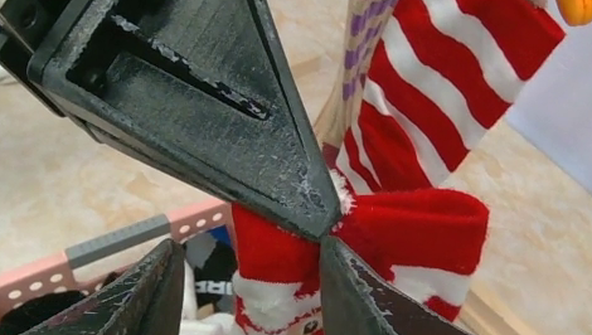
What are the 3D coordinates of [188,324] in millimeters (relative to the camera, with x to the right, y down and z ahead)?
(-67, 97, 333)

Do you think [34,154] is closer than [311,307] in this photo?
No

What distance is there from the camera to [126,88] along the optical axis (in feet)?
0.467

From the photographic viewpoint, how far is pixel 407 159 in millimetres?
273

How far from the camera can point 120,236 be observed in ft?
1.319

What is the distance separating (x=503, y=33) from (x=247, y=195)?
5.06 inches

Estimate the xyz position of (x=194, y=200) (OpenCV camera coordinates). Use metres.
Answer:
(-0.103, 0.034, 0.548)

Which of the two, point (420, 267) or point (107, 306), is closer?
point (107, 306)

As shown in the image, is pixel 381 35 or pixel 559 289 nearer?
pixel 381 35

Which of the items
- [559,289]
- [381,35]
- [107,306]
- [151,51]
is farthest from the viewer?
[559,289]

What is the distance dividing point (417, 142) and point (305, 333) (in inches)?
5.41

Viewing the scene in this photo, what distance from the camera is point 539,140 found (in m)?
0.709

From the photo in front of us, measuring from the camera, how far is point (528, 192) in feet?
2.078

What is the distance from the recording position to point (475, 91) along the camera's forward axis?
23.4cm

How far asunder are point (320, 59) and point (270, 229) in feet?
2.070

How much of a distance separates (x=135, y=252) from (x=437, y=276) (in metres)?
0.313

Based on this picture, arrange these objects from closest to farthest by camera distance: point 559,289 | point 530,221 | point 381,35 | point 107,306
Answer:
point 107,306 → point 381,35 → point 559,289 → point 530,221

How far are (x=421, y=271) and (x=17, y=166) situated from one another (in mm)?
505

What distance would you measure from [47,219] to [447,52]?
414 mm

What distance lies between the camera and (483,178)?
63.7cm

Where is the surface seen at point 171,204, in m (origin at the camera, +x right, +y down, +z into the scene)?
(-0.125, 0.037, 0.540)

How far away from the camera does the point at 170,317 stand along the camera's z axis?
119 mm

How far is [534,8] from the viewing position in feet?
0.660
